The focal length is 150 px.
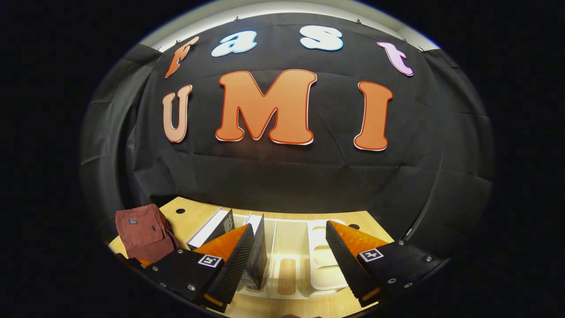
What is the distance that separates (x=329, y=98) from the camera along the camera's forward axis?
420mm

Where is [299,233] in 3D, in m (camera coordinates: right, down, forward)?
(0.044, 0.216, 0.338)

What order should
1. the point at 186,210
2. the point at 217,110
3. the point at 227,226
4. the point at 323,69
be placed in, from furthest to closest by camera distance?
the point at 186,210
the point at 217,110
the point at 323,69
the point at 227,226

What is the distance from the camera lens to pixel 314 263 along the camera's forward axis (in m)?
0.204

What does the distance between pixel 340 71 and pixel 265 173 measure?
21.22 inches

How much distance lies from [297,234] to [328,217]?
0.342 m

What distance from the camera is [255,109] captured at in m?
0.452

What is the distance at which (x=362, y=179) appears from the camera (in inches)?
20.68

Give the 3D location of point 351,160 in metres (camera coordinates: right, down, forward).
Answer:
(0.257, -0.009, 0.493)

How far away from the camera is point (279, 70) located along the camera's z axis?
1.350 feet

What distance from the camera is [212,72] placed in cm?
43.6

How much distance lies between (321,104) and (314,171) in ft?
0.907

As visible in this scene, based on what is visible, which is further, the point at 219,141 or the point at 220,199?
the point at 220,199

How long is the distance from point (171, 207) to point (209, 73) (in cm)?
80.6

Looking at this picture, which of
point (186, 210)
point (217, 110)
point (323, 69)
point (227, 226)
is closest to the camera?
point (227, 226)

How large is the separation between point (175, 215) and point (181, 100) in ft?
2.112

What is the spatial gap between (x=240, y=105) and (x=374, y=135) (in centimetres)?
50.8

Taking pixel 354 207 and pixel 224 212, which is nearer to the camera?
pixel 224 212

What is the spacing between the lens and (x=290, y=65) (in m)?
0.404

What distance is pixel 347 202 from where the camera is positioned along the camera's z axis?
0.595 m

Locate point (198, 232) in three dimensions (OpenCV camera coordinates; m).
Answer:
(-0.157, 0.147, 0.201)

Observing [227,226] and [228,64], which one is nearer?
[227,226]

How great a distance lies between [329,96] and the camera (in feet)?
1.371
